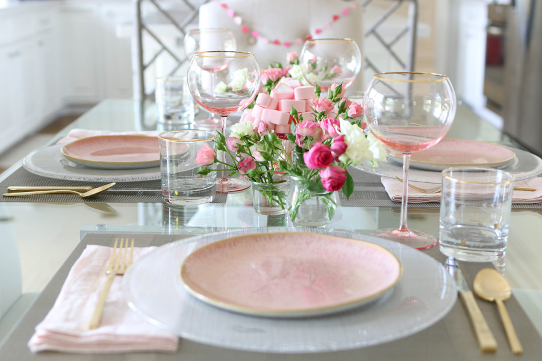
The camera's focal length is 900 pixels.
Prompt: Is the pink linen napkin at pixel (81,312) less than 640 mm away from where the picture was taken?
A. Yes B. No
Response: B

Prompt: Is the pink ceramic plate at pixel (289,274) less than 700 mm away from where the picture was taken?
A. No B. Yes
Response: A

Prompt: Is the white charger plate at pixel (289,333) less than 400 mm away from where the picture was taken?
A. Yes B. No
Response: B

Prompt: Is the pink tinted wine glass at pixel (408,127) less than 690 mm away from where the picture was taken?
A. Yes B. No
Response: B

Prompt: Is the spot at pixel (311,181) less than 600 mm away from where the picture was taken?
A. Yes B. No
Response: B

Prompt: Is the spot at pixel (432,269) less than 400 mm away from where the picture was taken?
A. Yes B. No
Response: B

